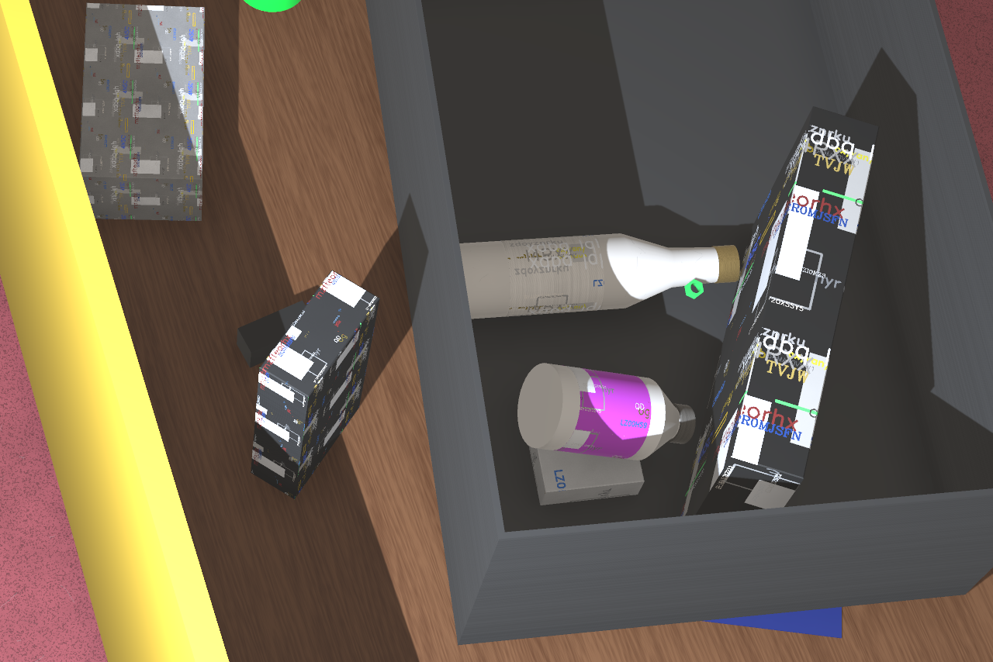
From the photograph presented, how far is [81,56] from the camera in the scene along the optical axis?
1.708m

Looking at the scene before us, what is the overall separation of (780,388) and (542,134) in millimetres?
395

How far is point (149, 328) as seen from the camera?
160.6 centimetres

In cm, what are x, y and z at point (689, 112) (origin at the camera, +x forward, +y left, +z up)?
(176.2, -16.5, 18.7)

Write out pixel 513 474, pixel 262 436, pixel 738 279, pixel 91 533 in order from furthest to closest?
pixel 91 533, pixel 738 279, pixel 513 474, pixel 262 436

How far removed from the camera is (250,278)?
1638mm

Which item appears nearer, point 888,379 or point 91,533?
point 888,379

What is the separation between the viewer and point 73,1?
5.681 ft

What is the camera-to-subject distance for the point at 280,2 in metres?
1.744

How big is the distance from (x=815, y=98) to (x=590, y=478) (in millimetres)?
435

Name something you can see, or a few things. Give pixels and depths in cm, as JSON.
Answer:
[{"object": "nut", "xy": [698, 287], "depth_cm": 164.6}]

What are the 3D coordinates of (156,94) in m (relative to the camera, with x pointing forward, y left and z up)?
(1.624, 0.268, 0.186)

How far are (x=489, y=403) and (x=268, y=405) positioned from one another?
0.231m

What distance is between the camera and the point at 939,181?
1582 millimetres

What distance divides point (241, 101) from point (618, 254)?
0.346 meters

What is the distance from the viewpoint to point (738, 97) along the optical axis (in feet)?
5.829

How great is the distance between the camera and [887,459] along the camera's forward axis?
163.9 cm
